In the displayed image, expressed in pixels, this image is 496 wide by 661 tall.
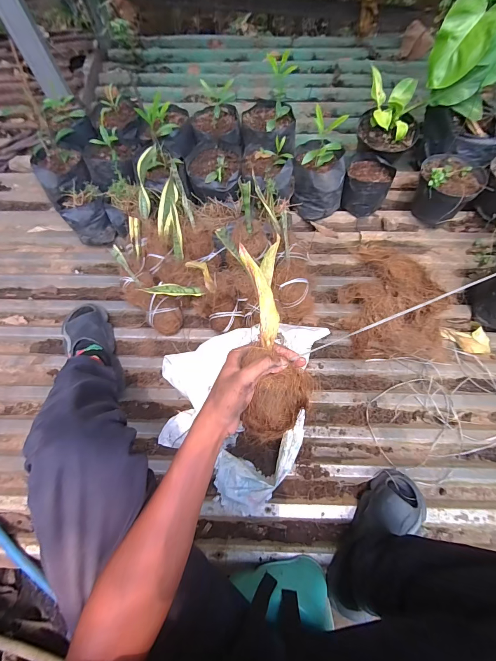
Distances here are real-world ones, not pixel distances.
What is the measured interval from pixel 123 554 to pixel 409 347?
2.276ft

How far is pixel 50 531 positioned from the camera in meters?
0.312

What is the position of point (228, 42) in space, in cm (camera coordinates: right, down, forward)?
(-7.4, -116.2, 133.0)

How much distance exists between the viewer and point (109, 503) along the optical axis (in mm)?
329

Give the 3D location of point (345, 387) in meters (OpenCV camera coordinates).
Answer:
(0.243, 0.145, 0.756)

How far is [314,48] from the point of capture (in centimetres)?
129.4

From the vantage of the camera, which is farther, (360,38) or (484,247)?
(360,38)

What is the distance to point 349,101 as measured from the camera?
3.806 feet

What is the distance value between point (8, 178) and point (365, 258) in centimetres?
118.1

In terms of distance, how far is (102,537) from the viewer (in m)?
0.320

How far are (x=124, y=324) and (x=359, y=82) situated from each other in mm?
1238

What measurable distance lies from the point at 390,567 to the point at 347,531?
17.6 centimetres

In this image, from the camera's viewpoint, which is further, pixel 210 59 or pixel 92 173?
pixel 210 59

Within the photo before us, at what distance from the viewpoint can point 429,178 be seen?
0.832 metres

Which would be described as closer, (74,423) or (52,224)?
(74,423)

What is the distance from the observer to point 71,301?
2.847 feet

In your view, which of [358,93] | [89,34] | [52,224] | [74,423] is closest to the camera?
[74,423]

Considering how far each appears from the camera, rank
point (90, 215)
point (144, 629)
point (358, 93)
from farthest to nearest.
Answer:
point (358, 93) → point (90, 215) → point (144, 629)

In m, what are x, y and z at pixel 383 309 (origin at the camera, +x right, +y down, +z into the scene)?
(0.333, -0.049, 0.755)

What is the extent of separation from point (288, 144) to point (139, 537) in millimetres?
975

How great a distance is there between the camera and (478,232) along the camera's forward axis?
0.931 m

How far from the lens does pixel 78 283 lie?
2.960 ft

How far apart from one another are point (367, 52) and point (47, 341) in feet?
5.122
